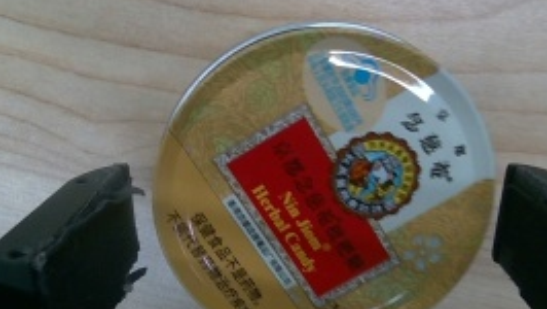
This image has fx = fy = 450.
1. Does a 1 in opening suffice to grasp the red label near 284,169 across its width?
yes
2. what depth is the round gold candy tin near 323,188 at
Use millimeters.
It's about 89 mm away.
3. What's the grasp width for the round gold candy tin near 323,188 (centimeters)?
Close to 6.8 cm.
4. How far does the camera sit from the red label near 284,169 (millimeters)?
About 88 mm from the camera.
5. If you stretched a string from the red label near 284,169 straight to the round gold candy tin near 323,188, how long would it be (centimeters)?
~0.9 cm
